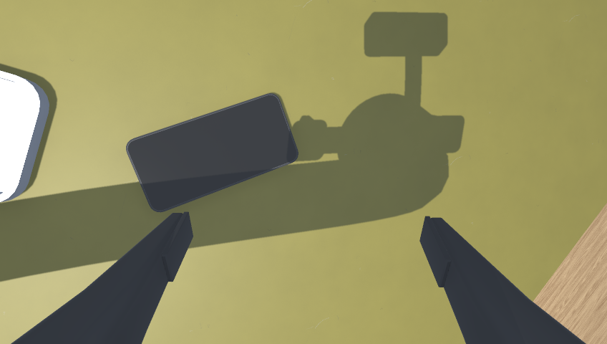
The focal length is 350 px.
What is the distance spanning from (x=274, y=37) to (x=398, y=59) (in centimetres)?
13.1

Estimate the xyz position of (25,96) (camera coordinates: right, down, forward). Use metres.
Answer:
(-0.229, -0.062, 0.285)

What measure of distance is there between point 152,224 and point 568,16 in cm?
51.4

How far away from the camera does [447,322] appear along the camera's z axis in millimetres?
394

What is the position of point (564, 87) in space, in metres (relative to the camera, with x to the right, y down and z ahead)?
(0.311, -0.101, 0.412)

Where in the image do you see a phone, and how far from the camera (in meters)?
(212,152), 0.316 meters

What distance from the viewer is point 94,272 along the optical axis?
307 millimetres

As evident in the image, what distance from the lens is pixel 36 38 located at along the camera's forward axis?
0.287 metres

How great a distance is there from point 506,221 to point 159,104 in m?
0.396

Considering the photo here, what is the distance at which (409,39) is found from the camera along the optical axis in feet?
1.190

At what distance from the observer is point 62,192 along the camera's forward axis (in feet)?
0.977

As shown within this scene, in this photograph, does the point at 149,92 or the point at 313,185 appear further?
the point at 313,185

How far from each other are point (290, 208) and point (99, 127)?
186mm

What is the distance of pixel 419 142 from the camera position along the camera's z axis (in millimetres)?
372

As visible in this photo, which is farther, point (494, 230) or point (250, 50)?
point (494, 230)

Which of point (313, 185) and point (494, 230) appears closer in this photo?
point (313, 185)

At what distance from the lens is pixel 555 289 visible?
1.505 m

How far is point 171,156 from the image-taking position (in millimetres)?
308
